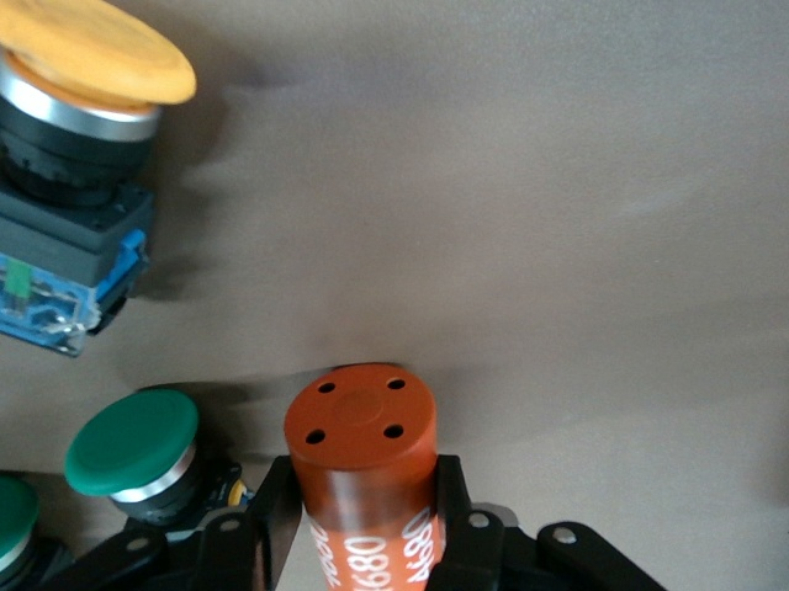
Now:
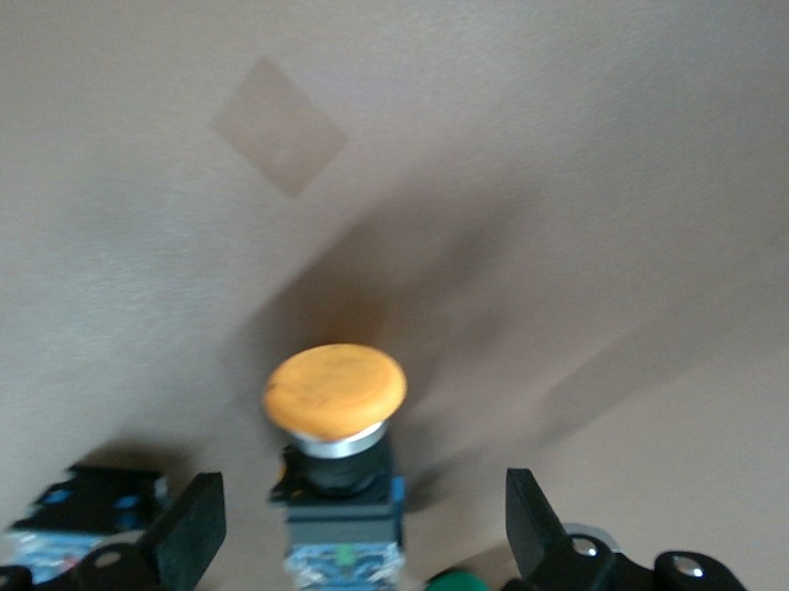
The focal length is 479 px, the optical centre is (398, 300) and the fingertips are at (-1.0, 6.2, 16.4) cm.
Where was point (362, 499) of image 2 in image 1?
[71, 214]
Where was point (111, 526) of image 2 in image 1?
out of view
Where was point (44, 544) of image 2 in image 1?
out of view
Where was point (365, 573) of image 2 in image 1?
[42, 316]
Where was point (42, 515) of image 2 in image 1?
out of view
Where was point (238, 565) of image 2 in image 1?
out of view
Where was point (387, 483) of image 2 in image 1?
[117, 218]
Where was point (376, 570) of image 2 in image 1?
[59, 321]
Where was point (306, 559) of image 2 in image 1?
out of view
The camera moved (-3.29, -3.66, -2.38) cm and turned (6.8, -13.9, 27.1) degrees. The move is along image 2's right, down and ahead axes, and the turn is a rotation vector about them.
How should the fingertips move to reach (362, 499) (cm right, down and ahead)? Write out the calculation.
Match in image 1: (71, 214)
Lens distortion: small
With the camera's turn undone = (71, 214) rotated by (-6.8, 13.9, -27.1) degrees = (225, 391)
Disparity in x = 225 - 362 = -137 px
Pixels from centre = 225 - 398 = -173 px
Depth = (focal length * move right - pixels from centre * move ahead) / disparity = (479 * (-3.29) - (-173) * (-2.38)) / (-137) = (-1575.91 - 411.74) / (-137) = -1987.65 / (-137) = 14.5 cm
Right of the camera = (x - centre x) * depth / focal length = (362 - 398) * 14.5 / 479 = -1.1 cm
Down from the camera = (y - centre y) * depth / focal length = (499 - 300) * 14.5 / 479 = 6.0 cm
From the fingertips = (right, down, depth) - fingertips = (-1.1, 6.0, 14.5) - (-1.0, 6.2, 16.4) = (-0.1, -0.2, -1.9) cm
Would closing now pinch that exact spot? yes
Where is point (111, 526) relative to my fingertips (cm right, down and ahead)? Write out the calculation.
Match in image 1: out of view, so can't triangulate
Estimated depth: about 14.8 cm
Right of the camera: about -9.0 cm
Down from the camera: about 7.1 cm
From the fingertips = (right, down, depth) - fingertips = (-9.0, 7.1, 14.8) - (-1.0, 6.2, 16.4) = (-8.0, 0.9, -1.6) cm
Would closing now pinch that exact spot? no
